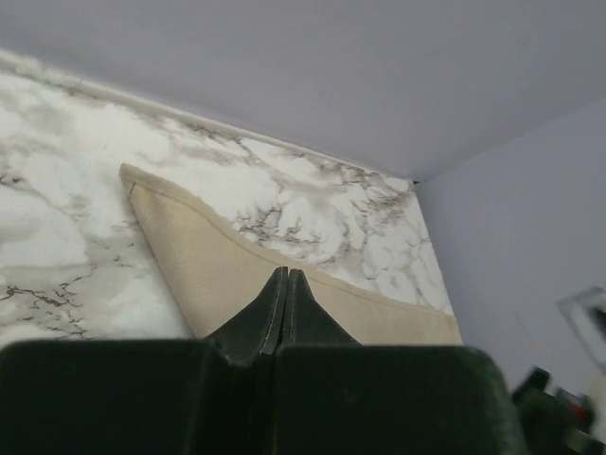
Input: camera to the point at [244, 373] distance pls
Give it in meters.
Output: 0.043 meters
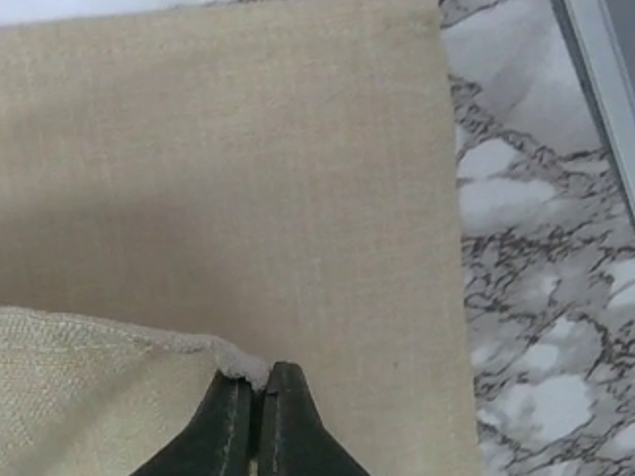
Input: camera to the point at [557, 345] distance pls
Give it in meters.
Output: 0.236 meters
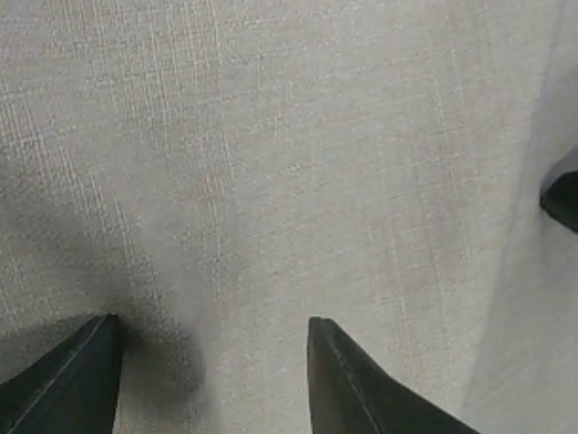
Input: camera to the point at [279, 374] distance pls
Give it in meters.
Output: 0.187 meters
